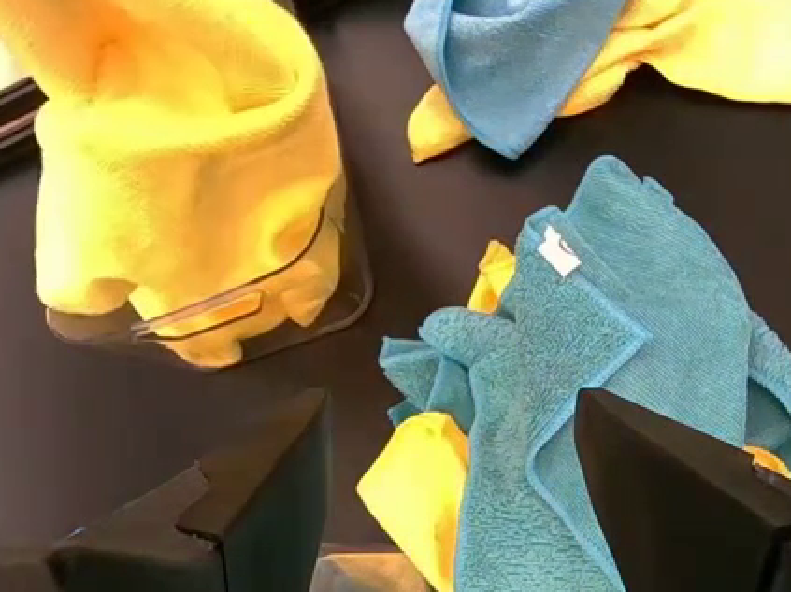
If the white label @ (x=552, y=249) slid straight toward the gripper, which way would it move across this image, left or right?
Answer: Left
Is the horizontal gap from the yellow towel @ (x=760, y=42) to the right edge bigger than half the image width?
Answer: No
